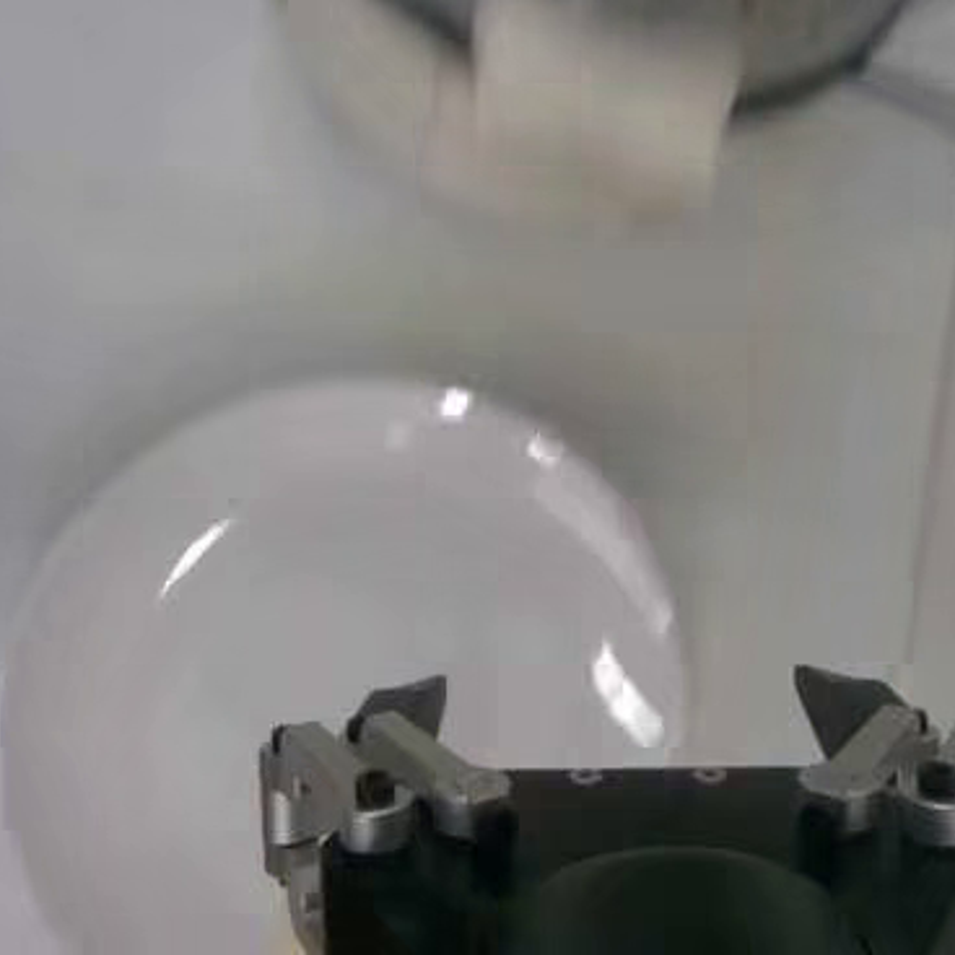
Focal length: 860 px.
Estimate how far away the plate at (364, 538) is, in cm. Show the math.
True size ≈ 30.7 cm
Edges: (6, 796), (622, 501)
Size in pixels = √((622 − 6)² + (796 − 501)²) = 683 px
Depth = focal length × true size / size in pixels = 860 × 30.7 / 683 = 38.7 cm
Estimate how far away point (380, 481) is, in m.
0.420
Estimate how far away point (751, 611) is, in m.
0.489
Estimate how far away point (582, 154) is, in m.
0.265
